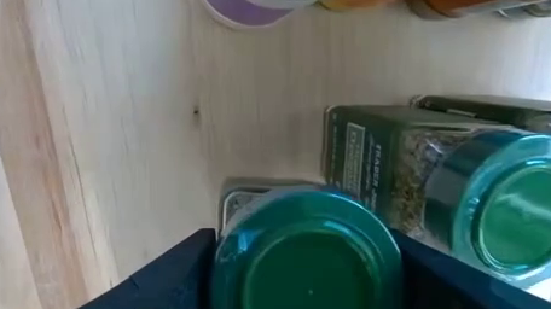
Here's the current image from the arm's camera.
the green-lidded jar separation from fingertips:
2.6 centimetres
